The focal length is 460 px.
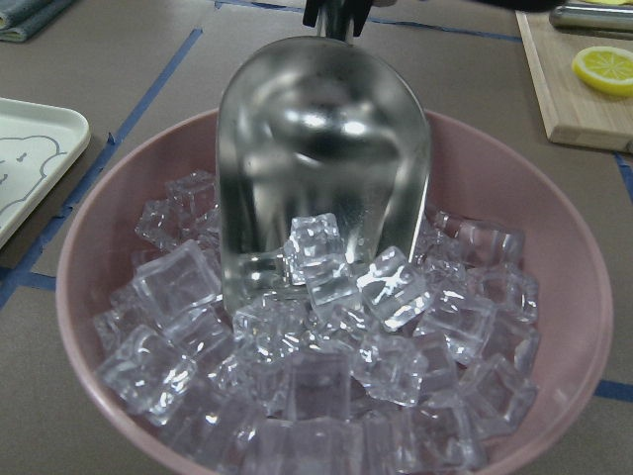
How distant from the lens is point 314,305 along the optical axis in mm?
200

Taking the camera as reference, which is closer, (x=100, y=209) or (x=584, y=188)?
(x=100, y=209)

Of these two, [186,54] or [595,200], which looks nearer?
[595,200]

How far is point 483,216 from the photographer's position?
0.24m

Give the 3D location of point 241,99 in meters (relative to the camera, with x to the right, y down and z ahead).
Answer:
(-0.035, -0.065, 0.213)

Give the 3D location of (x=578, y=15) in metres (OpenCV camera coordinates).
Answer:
(0.269, -0.231, 0.471)

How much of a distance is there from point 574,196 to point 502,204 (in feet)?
0.48

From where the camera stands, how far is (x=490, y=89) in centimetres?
43.0

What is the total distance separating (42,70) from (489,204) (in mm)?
406

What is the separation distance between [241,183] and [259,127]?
0.089ft

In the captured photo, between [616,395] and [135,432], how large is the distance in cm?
24.0

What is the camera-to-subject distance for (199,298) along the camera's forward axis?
205 millimetres

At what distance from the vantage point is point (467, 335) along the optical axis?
20.2 centimetres

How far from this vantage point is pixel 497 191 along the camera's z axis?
0.763 feet

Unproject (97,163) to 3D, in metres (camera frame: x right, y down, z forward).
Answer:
(-0.162, -0.056, 0.340)

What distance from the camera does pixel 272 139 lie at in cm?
21.1

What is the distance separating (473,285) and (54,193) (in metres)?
0.28

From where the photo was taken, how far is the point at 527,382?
0.586 ft

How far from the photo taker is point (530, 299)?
208 mm

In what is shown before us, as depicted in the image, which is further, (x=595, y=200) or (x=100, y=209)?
(x=595, y=200)

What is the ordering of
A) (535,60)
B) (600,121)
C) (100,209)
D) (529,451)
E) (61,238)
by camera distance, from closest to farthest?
(529,451) → (100,209) → (61,238) → (600,121) → (535,60)

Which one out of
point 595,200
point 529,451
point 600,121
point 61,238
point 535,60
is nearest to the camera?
point 529,451

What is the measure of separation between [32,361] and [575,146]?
415mm
